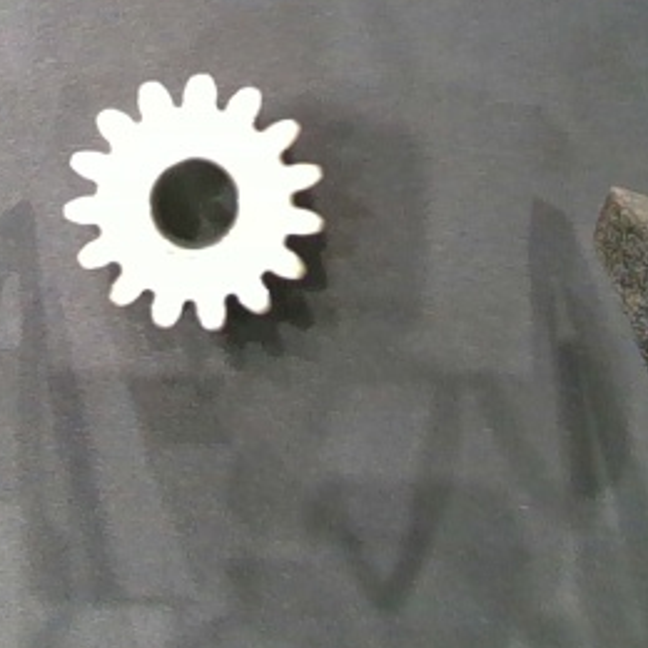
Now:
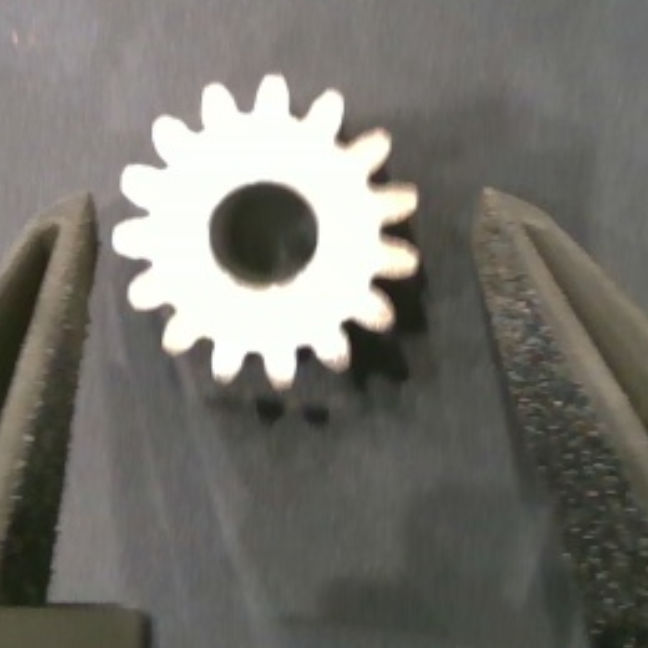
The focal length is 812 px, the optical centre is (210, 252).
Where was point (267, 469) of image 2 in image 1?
[197, 409]
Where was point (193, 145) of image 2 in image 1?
[134, 133]
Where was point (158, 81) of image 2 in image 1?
[102, 76]
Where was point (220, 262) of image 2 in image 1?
[158, 227]
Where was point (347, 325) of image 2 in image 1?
[266, 276]
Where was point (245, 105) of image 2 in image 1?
[177, 100]
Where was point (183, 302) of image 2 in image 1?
[126, 261]
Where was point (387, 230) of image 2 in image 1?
[295, 199]
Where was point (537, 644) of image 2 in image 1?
[424, 542]
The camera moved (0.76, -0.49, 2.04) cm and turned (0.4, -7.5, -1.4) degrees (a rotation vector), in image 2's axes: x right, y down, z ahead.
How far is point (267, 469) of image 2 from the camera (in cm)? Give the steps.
In image 1: (197, 409)
Lens distortion: small
Corrected for the turn = (197, 409) rotated by (-0.4, 7.5, 1.4) degrees = (300, 417)
Disparity in y = 417 - 469 = -52 px
Pixels from centre = 417 - 252 = 165 px
Depth = (focal length · move down - pixels from centre · move ahead) / disparity = (812 · (-0.49) - 165 · 2.04) / (-52) = (-397.88 - 336.6) / (-52) = -734.48 / (-52) = 14.1 cm
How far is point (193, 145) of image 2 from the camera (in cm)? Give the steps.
In image 1: (134, 133)
Lens distortion: small
Corrected for the turn = (134, 133) rotated by (-0.4, 7.5, 1.4) degrees = (243, 139)
Disparity in x = 243 - 193 = 50 px
Pixels from centre = 243 - 210 = 33 px
Depth = (focal length · move right - pixels from centre · move ahead) / disparity = (812 · 0.76 - 33 · 2.04) / 50 = (617.12 - 67.32) / 50 = 549.8 / 50 = 11.0 cm
